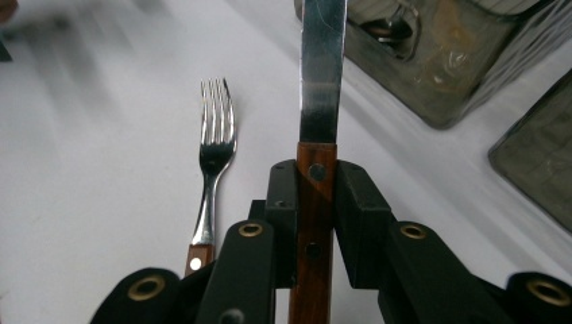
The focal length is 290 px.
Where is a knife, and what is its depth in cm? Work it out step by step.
Pixel: (324, 12)
Opposite edges: (297, 161), (336, 162)
Apparent span = sqrt((336 - 297)^2 + (162 - 161)^2) = 39 px
Real span ≈ 1.2 cm
Depth = focal length * real span / apparent span = 290 * 1.2 / 39 = 8.9 cm
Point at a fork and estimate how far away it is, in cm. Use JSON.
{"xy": [217, 150], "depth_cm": 18.4}
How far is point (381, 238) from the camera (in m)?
0.071
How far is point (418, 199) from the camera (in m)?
0.155
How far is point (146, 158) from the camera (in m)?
0.194
